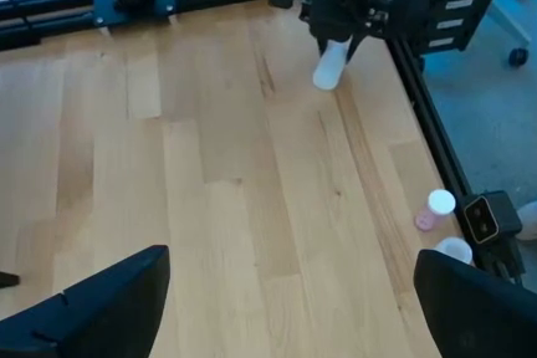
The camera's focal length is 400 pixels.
Input: How far in front of the tool tip does the small pink bottle at 440,205 sit along the gripper's pointing direction, ignoring sideways offset, in cm? Round it. Number only.
Output: 28
Input: side-to-side offset of the small pink bottle at 440,205 from fingertips
[cm] Round it. Number only. Count right as positive.
Output: 17
